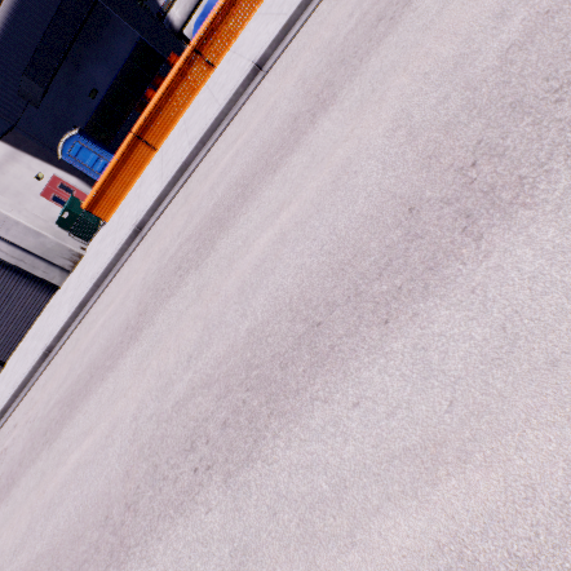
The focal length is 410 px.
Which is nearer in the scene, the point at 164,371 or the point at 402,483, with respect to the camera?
the point at 402,483

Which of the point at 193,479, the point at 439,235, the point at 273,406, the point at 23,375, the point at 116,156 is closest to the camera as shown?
the point at 439,235

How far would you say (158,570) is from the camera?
3.80 metres

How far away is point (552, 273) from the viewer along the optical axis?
2.52m

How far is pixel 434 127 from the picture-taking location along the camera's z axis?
396 centimetres

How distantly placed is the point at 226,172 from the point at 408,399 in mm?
6307

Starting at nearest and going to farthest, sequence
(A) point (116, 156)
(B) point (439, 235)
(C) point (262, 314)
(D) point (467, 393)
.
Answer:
1. (D) point (467, 393)
2. (B) point (439, 235)
3. (C) point (262, 314)
4. (A) point (116, 156)

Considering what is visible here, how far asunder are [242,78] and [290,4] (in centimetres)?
205

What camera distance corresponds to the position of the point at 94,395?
7469 millimetres

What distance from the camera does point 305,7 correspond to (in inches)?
357

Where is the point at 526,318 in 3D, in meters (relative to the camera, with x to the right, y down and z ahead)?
(1.38, 0.19, 2.50)

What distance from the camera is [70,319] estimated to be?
1171 cm

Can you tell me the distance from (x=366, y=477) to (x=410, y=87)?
398 centimetres

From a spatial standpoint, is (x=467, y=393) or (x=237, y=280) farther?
(x=237, y=280)

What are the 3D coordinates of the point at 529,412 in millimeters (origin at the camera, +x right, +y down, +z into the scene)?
(1259, 662, 2253)

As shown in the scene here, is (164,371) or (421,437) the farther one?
(164,371)

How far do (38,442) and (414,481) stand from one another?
9.15 meters

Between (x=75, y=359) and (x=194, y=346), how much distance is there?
5.98 metres

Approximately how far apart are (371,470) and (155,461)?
119 inches

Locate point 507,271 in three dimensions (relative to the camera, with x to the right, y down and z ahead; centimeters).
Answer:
(139, -9, 273)

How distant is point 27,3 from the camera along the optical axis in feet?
55.9

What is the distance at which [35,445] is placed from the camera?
885 cm

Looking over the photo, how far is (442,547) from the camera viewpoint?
224cm
